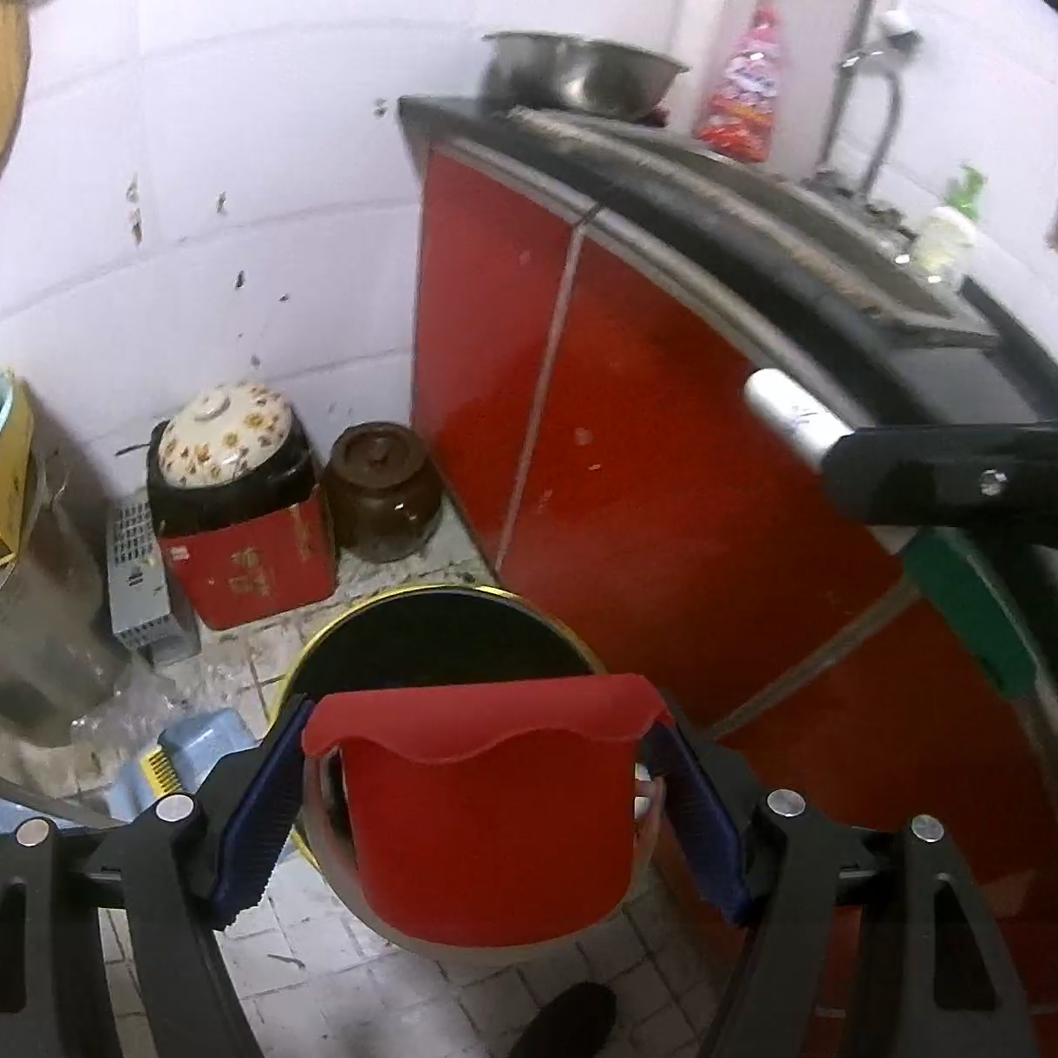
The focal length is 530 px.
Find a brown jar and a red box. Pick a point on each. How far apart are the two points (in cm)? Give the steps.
Brown jar: pixel (382, 491), depth ≈ 85.3 cm
Red box: pixel (253, 570), depth ≈ 79.0 cm
Difference across the image ≈ 23.6 cm
Depth difference = 85.3 − 79.0 = 6.3 cm
Total distance = √(difference across the image² + depth difference²) = √(23.6² + 6.3²) = 24.4 cm
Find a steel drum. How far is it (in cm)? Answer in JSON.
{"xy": [31, 625], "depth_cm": 56.5}
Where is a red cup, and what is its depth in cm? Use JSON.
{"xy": [486, 807], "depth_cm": 7.9}
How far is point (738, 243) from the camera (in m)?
0.245
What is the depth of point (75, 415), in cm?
67.6
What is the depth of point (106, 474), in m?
0.794
